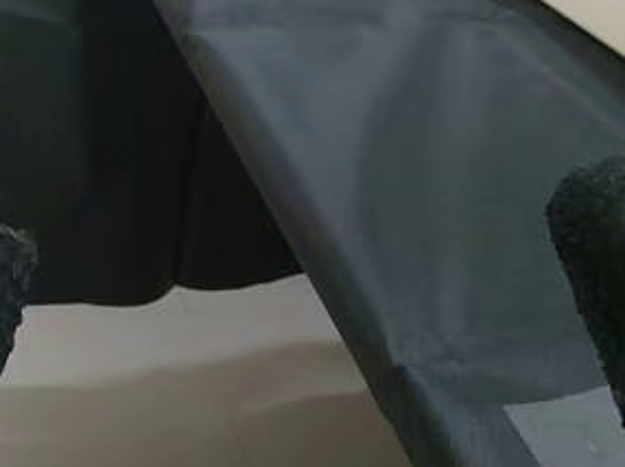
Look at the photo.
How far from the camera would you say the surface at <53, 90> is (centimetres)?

75.5 centimetres

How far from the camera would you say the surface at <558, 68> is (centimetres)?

38.7 centimetres

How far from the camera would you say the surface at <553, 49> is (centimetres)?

40.2 centimetres

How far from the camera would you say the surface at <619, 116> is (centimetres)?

35.9 centimetres

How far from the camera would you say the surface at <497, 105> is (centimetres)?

35.1 centimetres

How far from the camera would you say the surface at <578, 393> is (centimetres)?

23.4 centimetres

